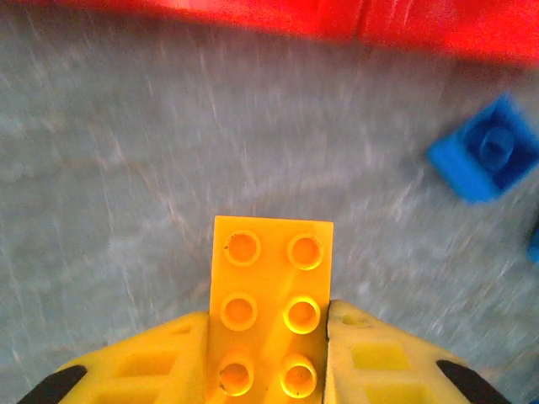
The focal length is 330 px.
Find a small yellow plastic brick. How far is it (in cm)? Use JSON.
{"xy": [272, 263], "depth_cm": 8.5}
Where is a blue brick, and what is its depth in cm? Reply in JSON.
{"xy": [491, 151], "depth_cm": 13.9}
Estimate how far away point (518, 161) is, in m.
0.140
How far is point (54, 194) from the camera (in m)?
0.145
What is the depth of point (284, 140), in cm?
15.4
